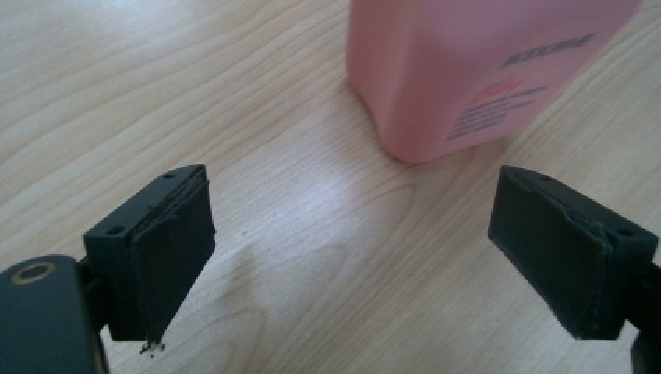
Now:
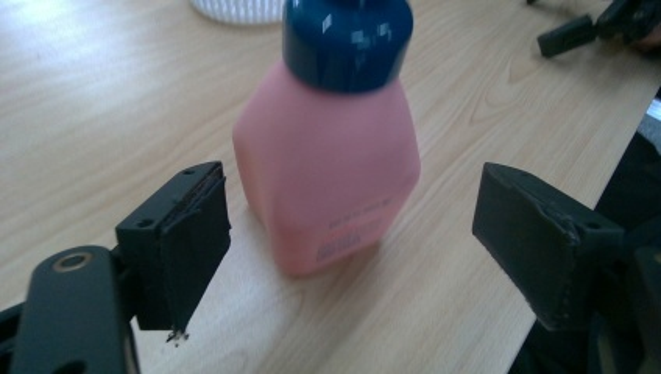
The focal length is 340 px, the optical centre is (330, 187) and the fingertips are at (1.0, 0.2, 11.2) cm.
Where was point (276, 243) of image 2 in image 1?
[399, 100]
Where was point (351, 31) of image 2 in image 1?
out of view
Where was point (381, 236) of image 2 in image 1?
[513, 130]
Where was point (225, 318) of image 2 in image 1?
[318, 206]
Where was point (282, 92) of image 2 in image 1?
out of view
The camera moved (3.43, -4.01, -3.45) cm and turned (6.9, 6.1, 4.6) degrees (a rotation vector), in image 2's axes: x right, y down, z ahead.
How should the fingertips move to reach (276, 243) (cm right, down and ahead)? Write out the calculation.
Same point in image 1: (399, 100)
Lens distortion: small
Without the rotation = (399, 100) rotated by (-6.9, -6.1, -4.6) degrees = (356, 140)
Shift in y = 140 - 243 = -103 px
Pixels from centre = 140 - 187 = -47 px
Depth = (focal length * move down - pixels from centre * move ahead) / shift = (340 * (-4.01) - (-47) * (-3.45)) / (-103) = (-1363.4 - 162.15) / (-103) = -1525.55 / (-103) = 14.8 cm
Right of the camera = (x - centre x) * depth / focal length = (276 - 330) * 14.8 / 340 = -2.4 cm
Down from the camera = (y - centre y) * depth / focal length = (243 - 187) * 14.8 / 340 = 2.4 cm
From the fingertips = (right, down, depth) - fingertips = (-2.4, 2.4, 14.8) - (1.0, 0.2, 11.2) = (-3.4, 2.2, 3.6) cm
Between the fingers? no
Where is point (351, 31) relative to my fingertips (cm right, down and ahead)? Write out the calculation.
Same point in image 1: out of view, so can't triangulate
Estimated depth ~ 8.7 cm
Right of the camera = (x - centre x) * depth / focal length = (351 - 330) * 8.7 / 340 = 0.5 cm
Down from the camera = (y - centre y) * depth / focal length = (31 - 187) * 8.7 / 340 = -4.0 cm
From the fingertips = (right, down, depth) - fingertips = (0.5, -4.0, 8.7) - (1.0, 0.2, 11.2) = (-0.5, -4.2, -2.5) cm
Between the fingers? no
